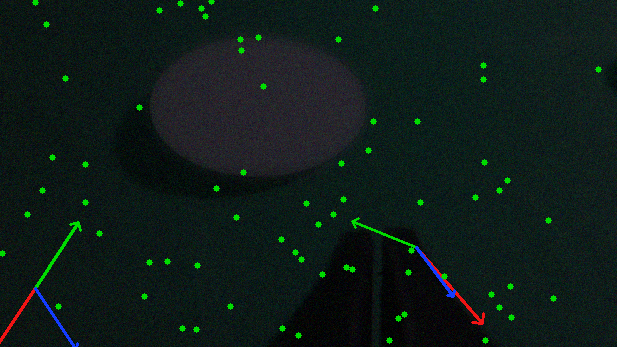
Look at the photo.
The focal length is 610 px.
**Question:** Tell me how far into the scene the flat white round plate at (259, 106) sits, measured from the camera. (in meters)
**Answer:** 0.350

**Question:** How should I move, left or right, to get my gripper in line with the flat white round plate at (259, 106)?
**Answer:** left

